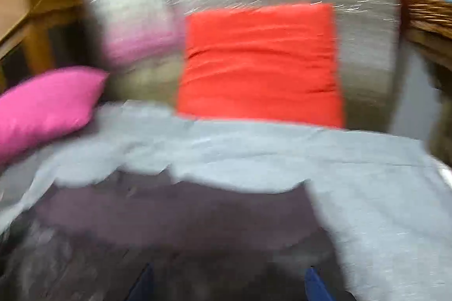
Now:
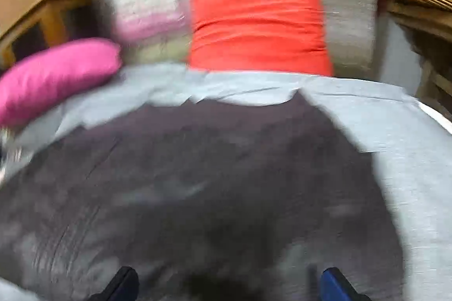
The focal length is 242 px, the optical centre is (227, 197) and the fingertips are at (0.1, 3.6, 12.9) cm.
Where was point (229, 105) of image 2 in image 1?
[216, 189]
